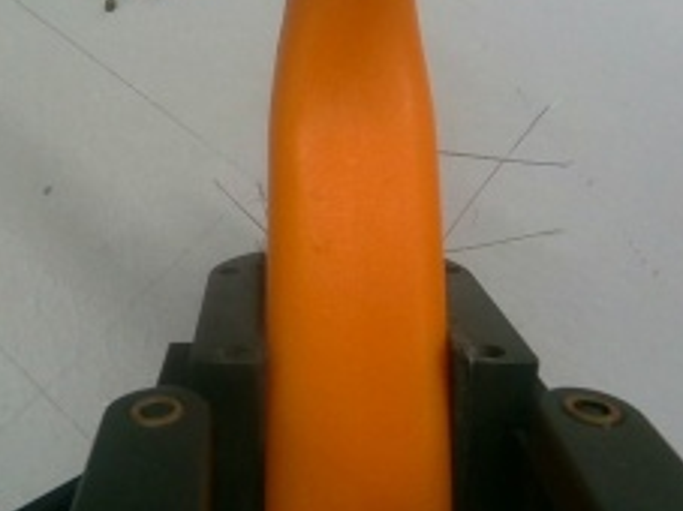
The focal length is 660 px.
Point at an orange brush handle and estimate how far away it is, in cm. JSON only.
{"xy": [359, 410], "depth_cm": 7.8}
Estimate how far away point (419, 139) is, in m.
0.087
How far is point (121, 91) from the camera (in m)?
0.230
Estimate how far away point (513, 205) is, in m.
0.210
